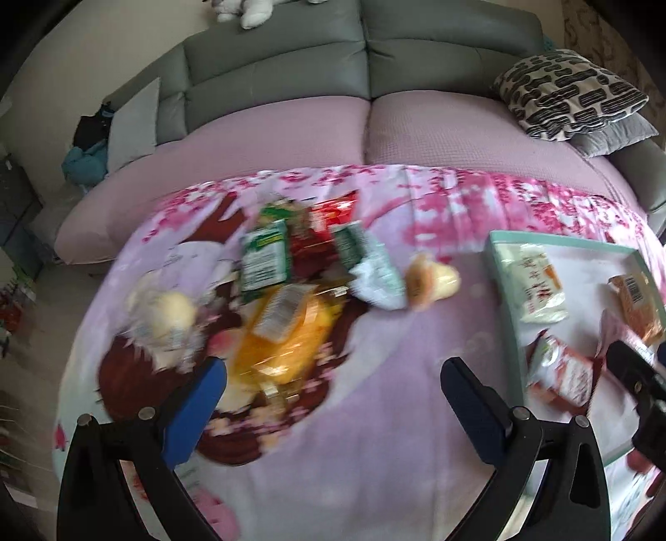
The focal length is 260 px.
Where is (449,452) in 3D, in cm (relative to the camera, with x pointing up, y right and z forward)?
(-11.5, 8.2, 13.6)

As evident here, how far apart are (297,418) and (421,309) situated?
0.431ft

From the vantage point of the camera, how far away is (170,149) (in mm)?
672

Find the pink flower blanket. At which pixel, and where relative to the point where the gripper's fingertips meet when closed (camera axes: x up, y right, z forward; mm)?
[375, 416], offset (-58, 31, 33)

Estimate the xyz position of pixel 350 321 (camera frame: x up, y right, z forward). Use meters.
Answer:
(-0.029, 0.015, 0.209)

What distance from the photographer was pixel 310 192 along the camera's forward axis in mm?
310

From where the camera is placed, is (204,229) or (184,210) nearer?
(204,229)

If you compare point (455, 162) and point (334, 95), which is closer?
point (455, 162)

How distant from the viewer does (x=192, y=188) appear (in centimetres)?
40.4

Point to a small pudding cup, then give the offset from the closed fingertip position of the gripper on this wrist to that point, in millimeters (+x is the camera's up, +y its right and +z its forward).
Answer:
(433, 281), offset (38, 77, 52)

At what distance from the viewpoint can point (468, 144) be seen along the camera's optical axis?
1.180 feet

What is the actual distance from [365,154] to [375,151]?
33 millimetres

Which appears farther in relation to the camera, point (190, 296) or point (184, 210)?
point (184, 210)

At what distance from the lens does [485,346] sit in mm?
174

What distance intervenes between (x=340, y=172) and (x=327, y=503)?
376 mm

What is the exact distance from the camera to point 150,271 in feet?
0.910

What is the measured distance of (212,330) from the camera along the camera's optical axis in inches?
8.87

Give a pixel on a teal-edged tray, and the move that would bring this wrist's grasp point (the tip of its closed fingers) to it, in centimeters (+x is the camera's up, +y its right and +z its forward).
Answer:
(495, 266), offset (5.1, 14.2, 5.8)

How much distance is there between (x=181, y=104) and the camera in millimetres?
770

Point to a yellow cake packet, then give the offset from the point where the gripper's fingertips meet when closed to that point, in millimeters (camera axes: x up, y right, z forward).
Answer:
(287,333), offset (3, -30, 39)

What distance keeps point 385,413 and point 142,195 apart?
73.9 cm
